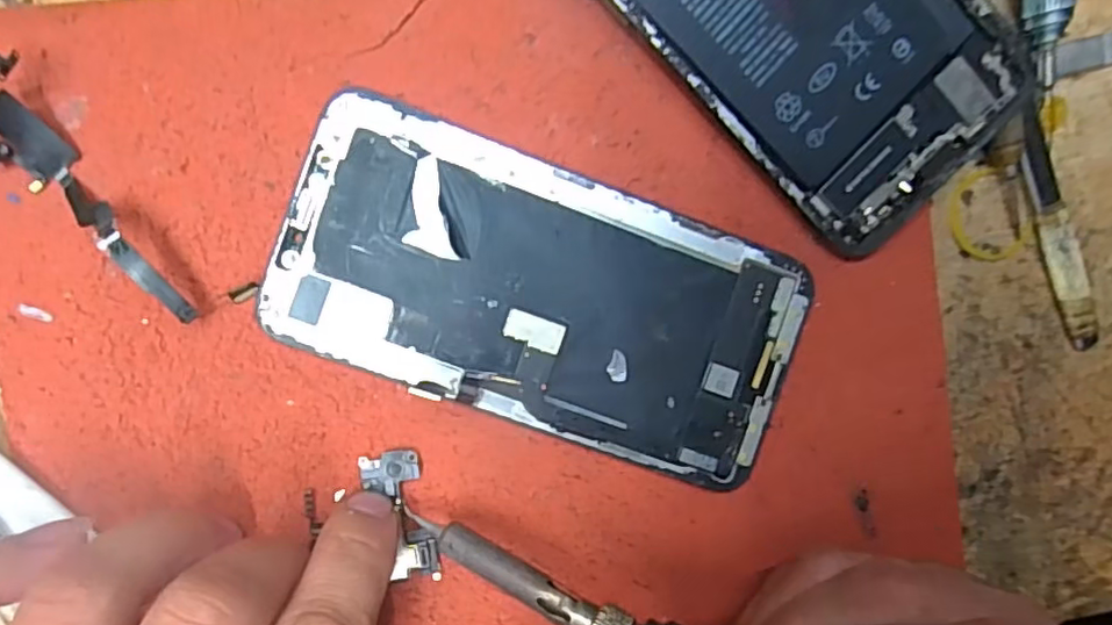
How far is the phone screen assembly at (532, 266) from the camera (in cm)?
19.2
